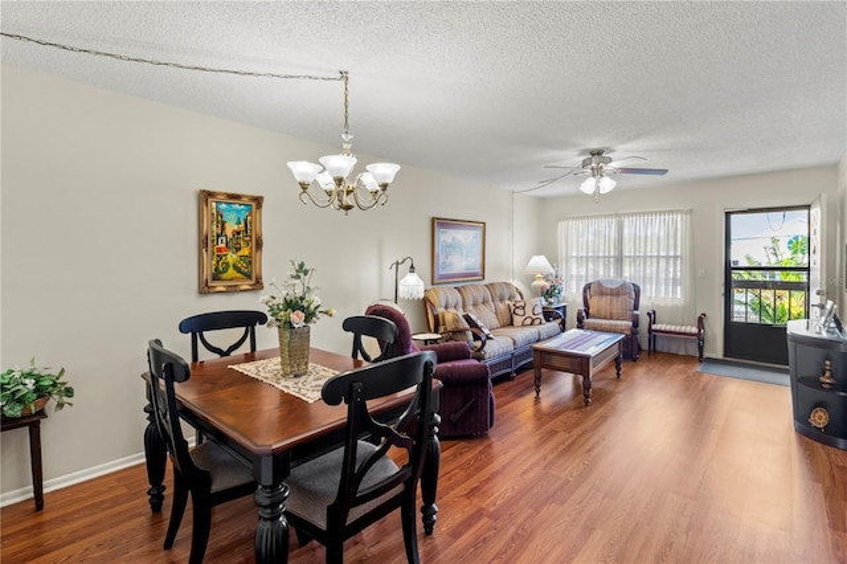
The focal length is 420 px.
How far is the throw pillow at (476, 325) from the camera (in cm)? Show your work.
Endpoints: (464, 312), (489, 339)
Actual size ≈ 39.2 cm
Size in pixels = √((489 - 464)² + (339 - 312)²) = 37 px
Depth = focal length · actual size / size in pixels = 420 · 39.2 / 37 = 445.0 cm
